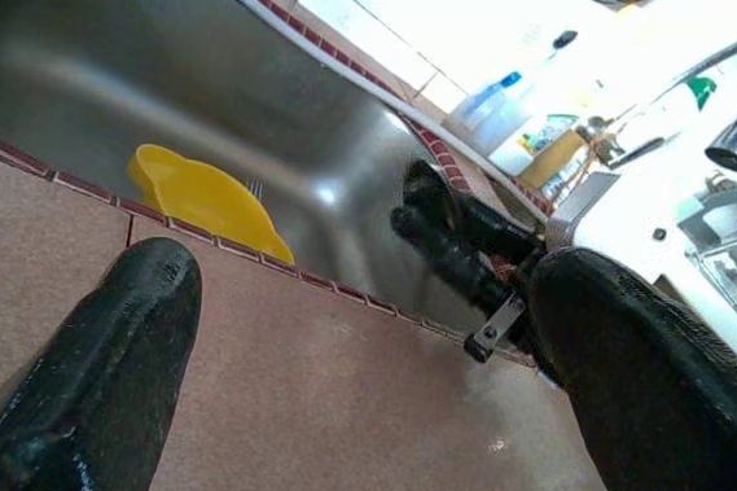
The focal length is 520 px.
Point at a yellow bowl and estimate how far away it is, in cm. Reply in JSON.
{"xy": [206, 196], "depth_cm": 40.5}
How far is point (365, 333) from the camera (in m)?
0.221
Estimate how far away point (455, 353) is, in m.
0.260
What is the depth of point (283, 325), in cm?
18.9
